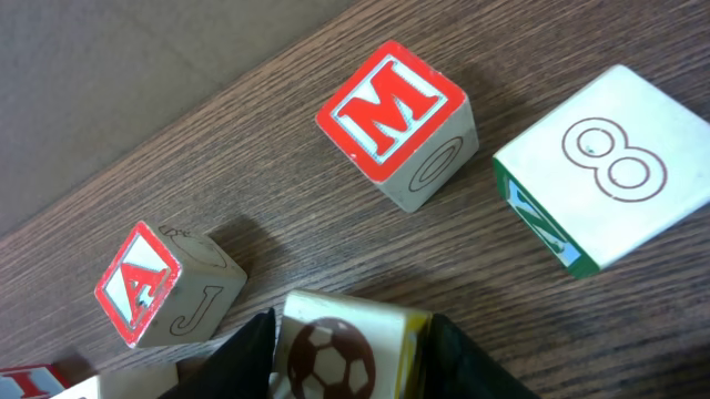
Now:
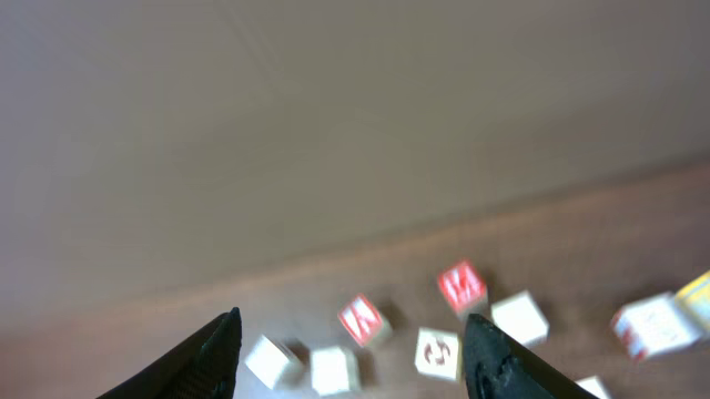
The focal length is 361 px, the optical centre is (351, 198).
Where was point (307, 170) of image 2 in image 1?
out of view
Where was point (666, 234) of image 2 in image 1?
out of view
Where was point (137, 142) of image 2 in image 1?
out of view
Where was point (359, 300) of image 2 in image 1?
[137, 231]
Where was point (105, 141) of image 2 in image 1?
out of view
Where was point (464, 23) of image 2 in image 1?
out of view
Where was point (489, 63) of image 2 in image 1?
out of view
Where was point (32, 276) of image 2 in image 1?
out of view
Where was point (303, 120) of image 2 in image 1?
out of view
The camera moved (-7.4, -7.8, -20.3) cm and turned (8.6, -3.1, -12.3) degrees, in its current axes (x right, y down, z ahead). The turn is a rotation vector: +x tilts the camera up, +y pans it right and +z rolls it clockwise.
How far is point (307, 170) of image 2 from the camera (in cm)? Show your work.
In image 1: out of view, so can't triangulate
Depth by eye ≈ 28.3 cm
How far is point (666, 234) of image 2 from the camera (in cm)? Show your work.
In image 1: out of view, so can't triangulate
Depth by eye ≈ 28.6 cm
